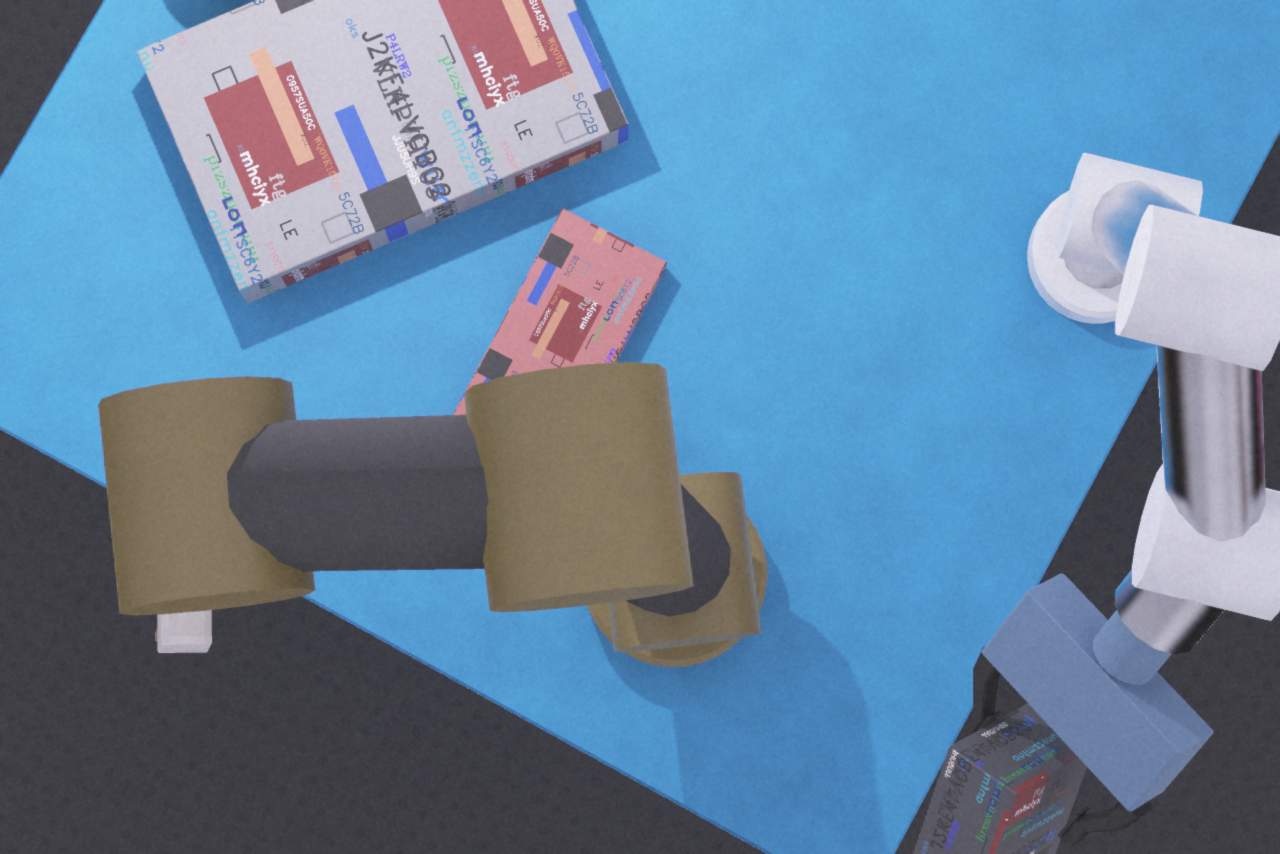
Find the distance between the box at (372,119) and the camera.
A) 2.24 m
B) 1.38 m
A
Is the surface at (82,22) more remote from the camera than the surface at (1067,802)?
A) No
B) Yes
B
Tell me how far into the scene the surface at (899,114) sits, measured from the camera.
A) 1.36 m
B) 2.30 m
B
